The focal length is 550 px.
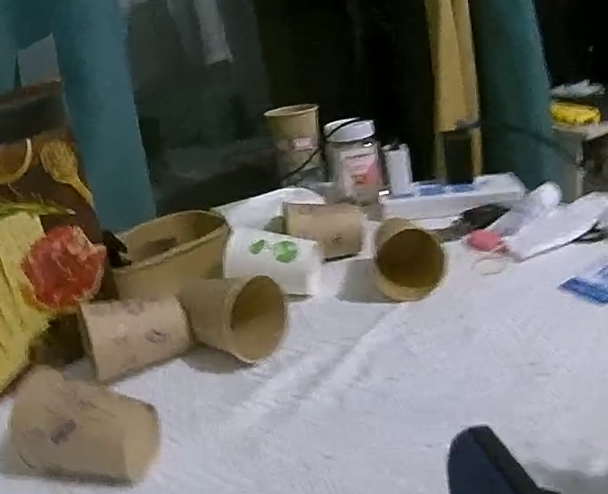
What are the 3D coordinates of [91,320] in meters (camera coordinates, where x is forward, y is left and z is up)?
(0.424, 0.172, -0.060)

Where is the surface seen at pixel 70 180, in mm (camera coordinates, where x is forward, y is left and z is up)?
(467, 210, 62)

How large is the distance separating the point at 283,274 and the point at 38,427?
281 millimetres

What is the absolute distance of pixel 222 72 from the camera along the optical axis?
56.87 inches

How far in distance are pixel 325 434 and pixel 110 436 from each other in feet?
0.475

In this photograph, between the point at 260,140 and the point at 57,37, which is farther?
the point at 260,140

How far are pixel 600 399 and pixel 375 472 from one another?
0.175 m

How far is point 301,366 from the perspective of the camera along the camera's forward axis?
44.4cm

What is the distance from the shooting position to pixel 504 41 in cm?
107.7

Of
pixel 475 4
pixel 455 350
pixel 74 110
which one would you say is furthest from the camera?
pixel 475 4

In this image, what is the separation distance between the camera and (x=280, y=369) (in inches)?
17.47

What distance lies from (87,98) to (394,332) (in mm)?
400

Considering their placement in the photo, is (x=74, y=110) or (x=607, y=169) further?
(x=607, y=169)

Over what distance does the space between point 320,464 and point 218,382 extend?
0.133 m

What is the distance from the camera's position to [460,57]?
1096mm

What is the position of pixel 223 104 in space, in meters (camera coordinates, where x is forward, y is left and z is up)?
(1.455, 0.212, 0.388)

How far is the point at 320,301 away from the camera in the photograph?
54.6 cm

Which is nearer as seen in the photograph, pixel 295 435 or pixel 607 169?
pixel 295 435

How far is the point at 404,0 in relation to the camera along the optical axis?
1.120 m

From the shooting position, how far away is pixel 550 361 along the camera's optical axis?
39.8cm

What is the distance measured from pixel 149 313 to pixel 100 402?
133mm

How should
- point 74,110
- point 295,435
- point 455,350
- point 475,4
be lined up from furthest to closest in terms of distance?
point 475,4, point 74,110, point 455,350, point 295,435

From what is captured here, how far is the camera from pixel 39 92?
43.6 centimetres
